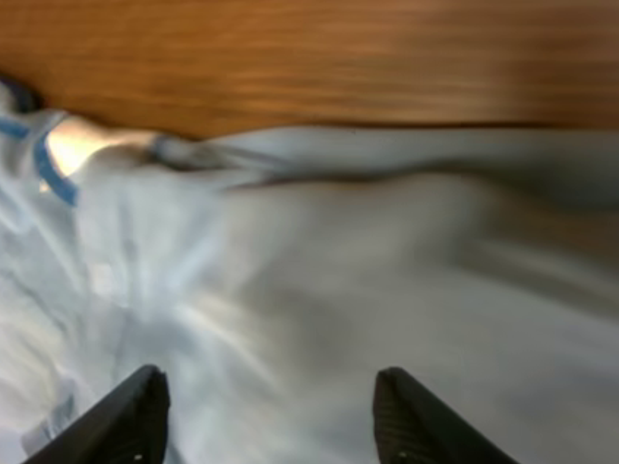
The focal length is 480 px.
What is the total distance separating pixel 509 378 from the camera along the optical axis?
131 mm

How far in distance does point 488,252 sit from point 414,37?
58 millimetres

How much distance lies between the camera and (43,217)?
6.89 inches

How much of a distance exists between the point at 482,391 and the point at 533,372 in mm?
14

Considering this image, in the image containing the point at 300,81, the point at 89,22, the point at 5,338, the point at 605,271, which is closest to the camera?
the point at 605,271

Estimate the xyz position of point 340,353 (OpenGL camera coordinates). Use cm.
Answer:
(0.9, -3.6, -14.5)

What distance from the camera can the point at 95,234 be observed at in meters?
0.165

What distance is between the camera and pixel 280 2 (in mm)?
135

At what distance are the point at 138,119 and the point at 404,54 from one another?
9.6 centimetres

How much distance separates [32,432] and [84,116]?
17.0 cm

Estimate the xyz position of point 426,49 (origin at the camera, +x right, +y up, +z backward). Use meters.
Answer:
(0.030, 0.048, -0.125)

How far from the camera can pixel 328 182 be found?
0.443 feet

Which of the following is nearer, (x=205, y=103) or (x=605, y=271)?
(x=605, y=271)

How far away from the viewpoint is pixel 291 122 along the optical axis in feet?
0.473

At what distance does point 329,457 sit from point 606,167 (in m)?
0.118

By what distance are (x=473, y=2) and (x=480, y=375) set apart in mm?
96

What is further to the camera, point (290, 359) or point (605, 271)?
point (290, 359)

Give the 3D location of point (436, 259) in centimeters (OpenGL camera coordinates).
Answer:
(3.3, -0.7, -12.8)

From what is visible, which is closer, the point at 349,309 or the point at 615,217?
the point at 615,217

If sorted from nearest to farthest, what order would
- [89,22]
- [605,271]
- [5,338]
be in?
[605,271] < [89,22] < [5,338]

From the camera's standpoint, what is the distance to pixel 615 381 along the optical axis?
0.122m

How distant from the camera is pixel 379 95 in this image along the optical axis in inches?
5.21

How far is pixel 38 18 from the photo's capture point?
170 mm
